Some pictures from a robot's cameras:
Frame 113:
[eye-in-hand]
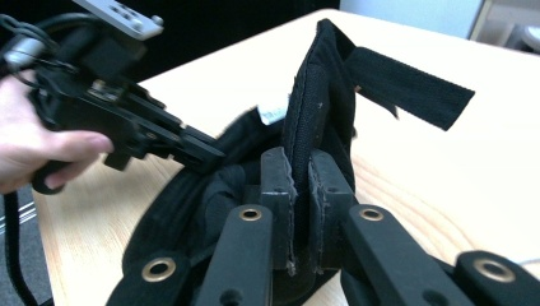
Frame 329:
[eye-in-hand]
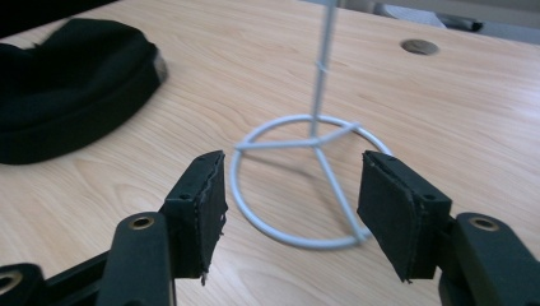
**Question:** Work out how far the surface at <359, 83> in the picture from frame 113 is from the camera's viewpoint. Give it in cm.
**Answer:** 16.3 centimetres.

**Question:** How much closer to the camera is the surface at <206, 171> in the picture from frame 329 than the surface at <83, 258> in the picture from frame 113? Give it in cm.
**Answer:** 13.2 centimetres.

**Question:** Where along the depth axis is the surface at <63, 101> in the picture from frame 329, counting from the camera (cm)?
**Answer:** 24.0 centimetres.

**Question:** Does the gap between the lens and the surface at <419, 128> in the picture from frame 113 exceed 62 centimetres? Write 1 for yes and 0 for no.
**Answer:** 0

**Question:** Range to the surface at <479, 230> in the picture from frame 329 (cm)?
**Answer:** 6.2 centimetres.

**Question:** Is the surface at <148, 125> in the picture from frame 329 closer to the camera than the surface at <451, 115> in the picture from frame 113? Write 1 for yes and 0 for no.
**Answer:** 0

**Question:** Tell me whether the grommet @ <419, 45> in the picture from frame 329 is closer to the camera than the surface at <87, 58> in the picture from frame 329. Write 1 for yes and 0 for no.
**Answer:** 0

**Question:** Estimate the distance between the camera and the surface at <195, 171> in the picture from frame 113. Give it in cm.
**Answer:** 23.0 centimetres.

